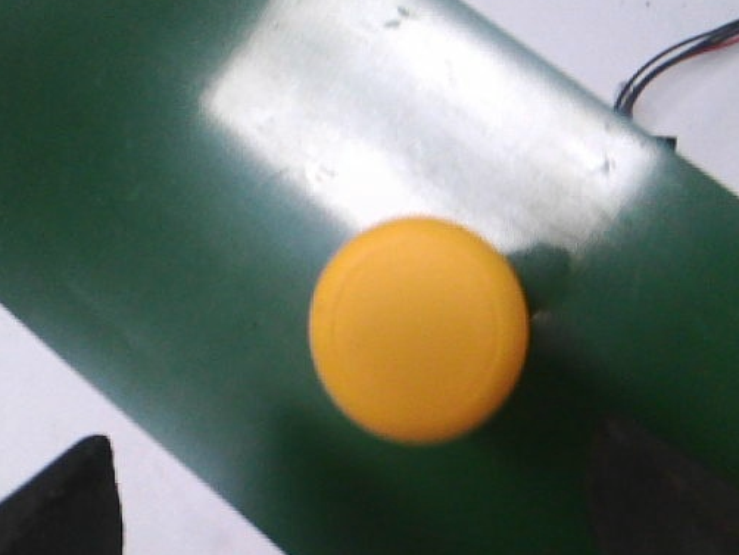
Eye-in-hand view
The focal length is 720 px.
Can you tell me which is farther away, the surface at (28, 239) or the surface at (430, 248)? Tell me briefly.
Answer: the surface at (28, 239)
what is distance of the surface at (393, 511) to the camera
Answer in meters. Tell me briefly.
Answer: Estimated at 0.197 m.
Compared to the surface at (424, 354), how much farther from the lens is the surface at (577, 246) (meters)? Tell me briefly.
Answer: The surface at (577, 246) is farther by 0.074 m.
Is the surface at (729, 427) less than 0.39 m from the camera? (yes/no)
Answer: yes
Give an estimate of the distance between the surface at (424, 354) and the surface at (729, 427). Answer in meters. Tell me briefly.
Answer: My estimate is 0.109 m.
